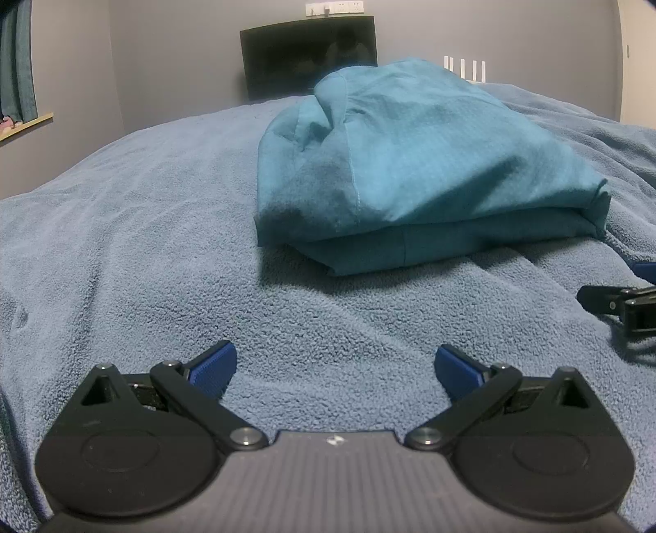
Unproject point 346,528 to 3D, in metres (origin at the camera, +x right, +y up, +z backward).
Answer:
(0.003, -0.041, -0.036)

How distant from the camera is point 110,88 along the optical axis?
146.7 centimetres

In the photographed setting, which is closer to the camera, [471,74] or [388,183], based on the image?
[388,183]

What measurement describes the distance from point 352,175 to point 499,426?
0.455 feet

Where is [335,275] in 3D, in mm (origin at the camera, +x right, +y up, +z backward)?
(4, -3, -173)

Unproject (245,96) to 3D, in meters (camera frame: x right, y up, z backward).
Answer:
(-0.528, 1.114, -1.671)

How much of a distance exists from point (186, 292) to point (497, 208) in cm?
19.9

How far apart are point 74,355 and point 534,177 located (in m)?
0.319

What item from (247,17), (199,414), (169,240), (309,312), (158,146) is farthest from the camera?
(247,17)

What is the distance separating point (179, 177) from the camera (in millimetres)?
292

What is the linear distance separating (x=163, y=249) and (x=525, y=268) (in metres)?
0.251

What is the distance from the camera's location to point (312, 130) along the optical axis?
236 millimetres

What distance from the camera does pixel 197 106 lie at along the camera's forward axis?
5.538ft

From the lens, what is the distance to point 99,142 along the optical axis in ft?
4.970

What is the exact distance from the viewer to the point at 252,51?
1.391 meters

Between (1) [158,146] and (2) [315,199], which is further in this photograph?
(1) [158,146]

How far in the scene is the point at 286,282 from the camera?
0.173m

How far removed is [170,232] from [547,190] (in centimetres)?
28.5

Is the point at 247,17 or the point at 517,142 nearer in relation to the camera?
the point at 517,142

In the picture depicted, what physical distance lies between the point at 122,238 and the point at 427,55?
1.998 m

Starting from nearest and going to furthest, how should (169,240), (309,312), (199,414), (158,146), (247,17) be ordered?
1. (199,414)
2. (309,312)
3. (169,240)
4. (158,146)
5. (247,17)

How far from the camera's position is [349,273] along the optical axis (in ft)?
0.566

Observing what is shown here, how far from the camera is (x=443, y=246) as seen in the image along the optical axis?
0.176 metres
